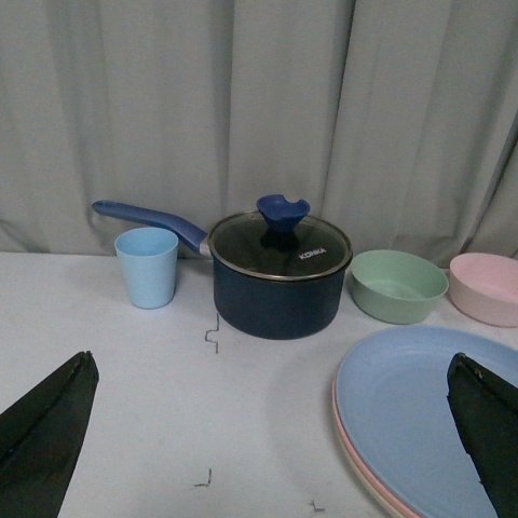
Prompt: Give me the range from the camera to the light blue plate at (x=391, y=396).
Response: 415 millimetres

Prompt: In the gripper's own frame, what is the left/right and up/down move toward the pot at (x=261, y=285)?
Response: 31 millimetres right and 178 millimetres down

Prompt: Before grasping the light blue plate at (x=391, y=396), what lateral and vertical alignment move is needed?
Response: 153 millimetres right and 248 millimetres down

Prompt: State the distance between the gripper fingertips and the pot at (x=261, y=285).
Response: 358 millimetres

